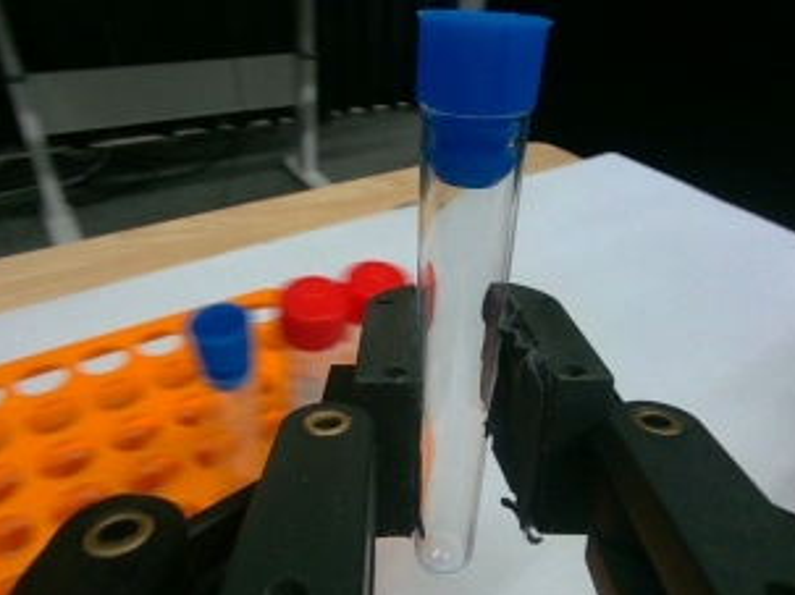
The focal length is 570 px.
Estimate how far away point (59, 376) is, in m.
0.234
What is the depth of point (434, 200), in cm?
6.8
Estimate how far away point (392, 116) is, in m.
2.438
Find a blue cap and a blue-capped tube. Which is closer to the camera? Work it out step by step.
Blue cap: at (221, 323), depth ≈ 14.4 cm
Blue-capped tube: at (478, 45), depth ≈ 5.5 cm
Compare the depths: 5.5 < 14.4
Closer to the camera: blue-capped tube
